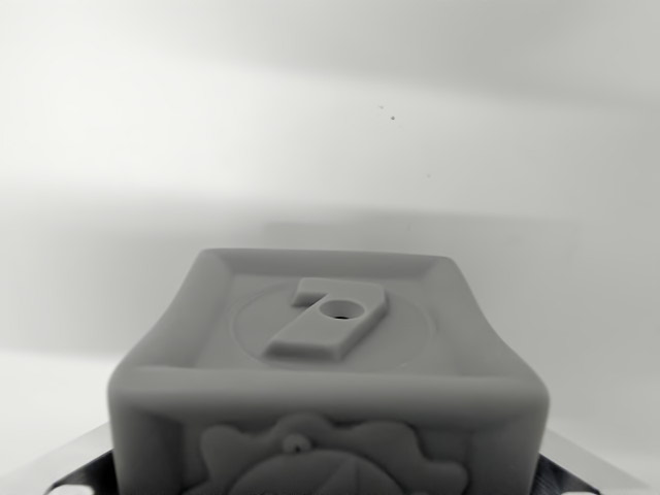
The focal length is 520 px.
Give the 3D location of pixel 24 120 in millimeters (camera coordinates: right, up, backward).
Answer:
(-73, 30, -122)

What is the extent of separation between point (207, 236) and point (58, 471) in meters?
0.06

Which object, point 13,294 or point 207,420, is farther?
point 13,294

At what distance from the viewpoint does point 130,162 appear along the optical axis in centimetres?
12.4

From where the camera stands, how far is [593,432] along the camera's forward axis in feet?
0.47

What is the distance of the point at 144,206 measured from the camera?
5.01 inches

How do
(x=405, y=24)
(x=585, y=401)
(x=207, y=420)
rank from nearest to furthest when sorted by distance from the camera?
(x=207, y=420) < (x=405, y=24) < (x=585, y=401)

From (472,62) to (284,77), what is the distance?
0.04m

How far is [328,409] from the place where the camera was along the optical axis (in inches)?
2.68

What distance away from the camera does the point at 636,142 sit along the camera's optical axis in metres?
0.12

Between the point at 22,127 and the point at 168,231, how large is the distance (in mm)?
40

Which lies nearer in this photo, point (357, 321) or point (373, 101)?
point (357, 321)

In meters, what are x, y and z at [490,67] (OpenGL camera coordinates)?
(0.034, 0.041, -0.117)

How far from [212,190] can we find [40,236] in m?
0.04

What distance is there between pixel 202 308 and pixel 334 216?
4.9 cm

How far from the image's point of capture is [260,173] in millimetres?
125

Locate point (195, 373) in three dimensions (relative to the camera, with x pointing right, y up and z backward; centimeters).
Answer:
(-1.9, -1.7, -7.0)

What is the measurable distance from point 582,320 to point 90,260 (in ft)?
0.41

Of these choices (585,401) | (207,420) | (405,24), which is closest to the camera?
(207,420)

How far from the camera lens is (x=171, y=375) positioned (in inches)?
2.71

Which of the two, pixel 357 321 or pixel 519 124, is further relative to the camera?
pixel 519 124

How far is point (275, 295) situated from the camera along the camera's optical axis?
9.5 centimetres

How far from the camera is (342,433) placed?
0.07m
